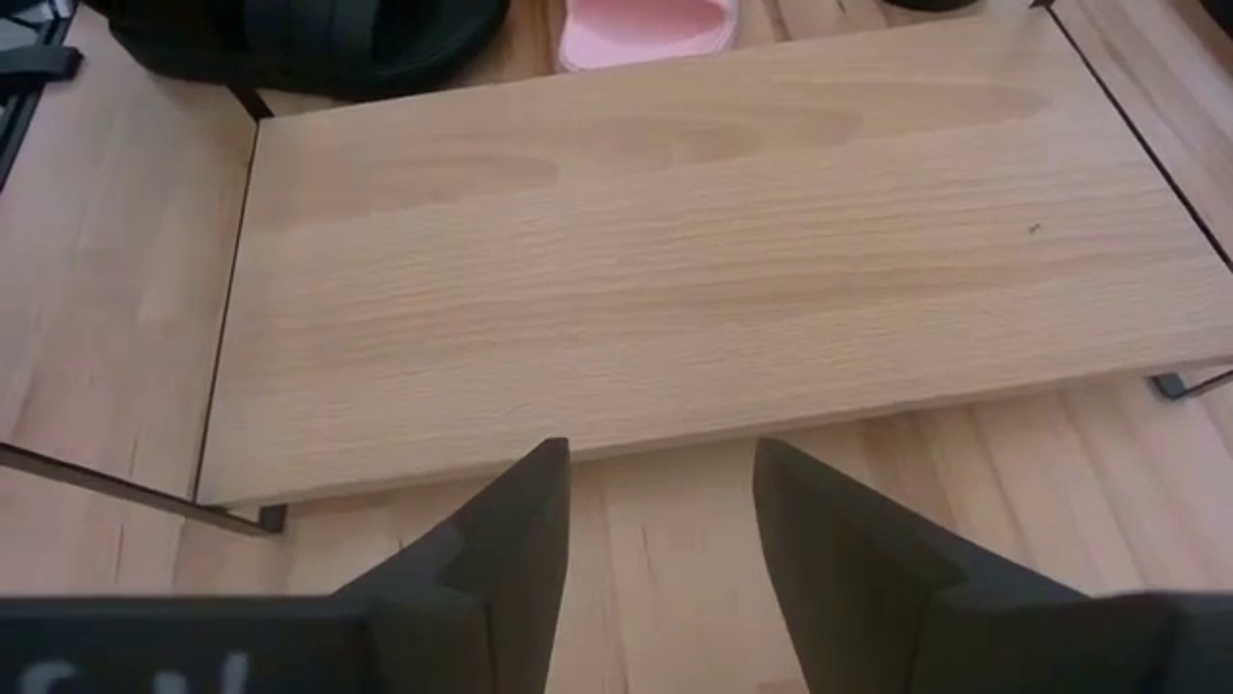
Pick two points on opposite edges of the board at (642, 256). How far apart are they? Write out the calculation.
Real size ≈ 39.7 cm
Edges: (228, 317), (1164, 181)
Apparent size = √((1164 − 228)² + (317 − 181)²) = 946 px
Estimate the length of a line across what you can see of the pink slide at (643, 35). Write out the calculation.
Real size ≈ 9.8 cm
Edges: (563, 35), (733, 35)
Apparent size = 733 − 563 = 170 px
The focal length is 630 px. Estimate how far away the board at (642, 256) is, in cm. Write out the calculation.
Distance from the camera = focal length × real size ÷ apparent size = 630 × 39.7 ÷ 946 = 26.4 cm
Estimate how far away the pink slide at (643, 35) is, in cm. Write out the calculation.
Distance from the camera = focal length × real size ÷ apparent size = 630 × 9.8 ÷ 170 = 36.3 cm
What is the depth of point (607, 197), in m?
0.276
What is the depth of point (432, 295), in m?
0.258
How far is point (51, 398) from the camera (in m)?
0.304
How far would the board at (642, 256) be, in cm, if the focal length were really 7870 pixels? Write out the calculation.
Distance from the camera = focal length × real size ÷ apparent size = 7870 × 39.7 ÷ 946 = 330.3 cm
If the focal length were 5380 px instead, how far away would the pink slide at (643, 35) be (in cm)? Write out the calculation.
Distance from the camera = focal length × real size ÷ apparent size = 5380 × 9.8 ÷ 170 = 310.1 cm
